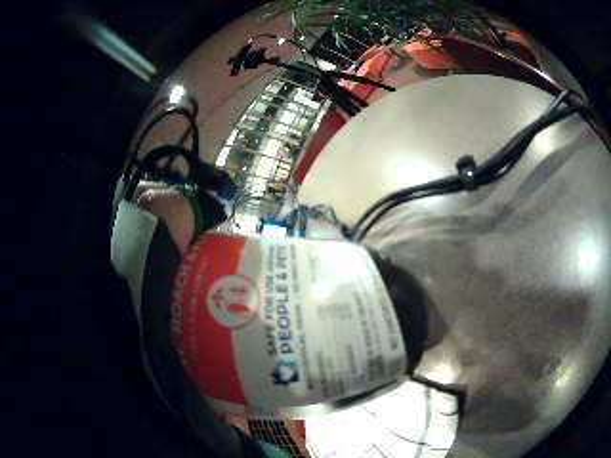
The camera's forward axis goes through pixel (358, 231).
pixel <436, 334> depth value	6.4 cm
